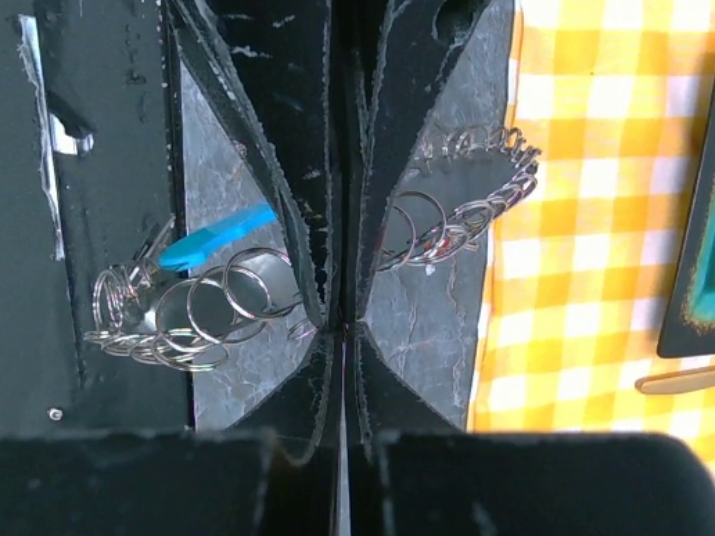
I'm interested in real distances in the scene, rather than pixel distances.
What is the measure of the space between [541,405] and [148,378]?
0.270 metres

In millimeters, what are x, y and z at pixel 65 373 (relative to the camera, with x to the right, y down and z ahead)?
(-175, 63, 322)

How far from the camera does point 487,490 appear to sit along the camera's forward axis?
0.105 ft

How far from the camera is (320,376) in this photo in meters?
0.104

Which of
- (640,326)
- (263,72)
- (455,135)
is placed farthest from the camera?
(640,326)

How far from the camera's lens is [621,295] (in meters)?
0.378

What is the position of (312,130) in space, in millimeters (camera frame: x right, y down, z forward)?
(-7, -22, 87)

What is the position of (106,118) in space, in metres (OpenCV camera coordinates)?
(-0.134, -0.080, 0.284)

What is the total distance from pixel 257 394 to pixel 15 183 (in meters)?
0.187

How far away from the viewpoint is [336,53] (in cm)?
8.2

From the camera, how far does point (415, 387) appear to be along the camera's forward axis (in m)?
0.376

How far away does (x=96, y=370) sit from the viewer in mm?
326

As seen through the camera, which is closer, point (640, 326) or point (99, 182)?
point (99, 182)

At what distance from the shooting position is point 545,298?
36.5 cm

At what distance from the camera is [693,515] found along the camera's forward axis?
31mm

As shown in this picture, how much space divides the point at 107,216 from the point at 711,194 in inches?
14.73

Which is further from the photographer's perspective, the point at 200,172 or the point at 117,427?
the point at 117,427

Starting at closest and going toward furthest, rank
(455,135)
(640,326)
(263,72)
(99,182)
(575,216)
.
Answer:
(263,72), (99,182), (455,135), (575,216), (640,326)

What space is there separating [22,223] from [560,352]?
0.348 metres

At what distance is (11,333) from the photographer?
0.308 metres

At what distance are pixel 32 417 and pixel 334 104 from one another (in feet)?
1.079

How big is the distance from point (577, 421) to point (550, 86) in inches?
9.62

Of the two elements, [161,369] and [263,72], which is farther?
[161,369]
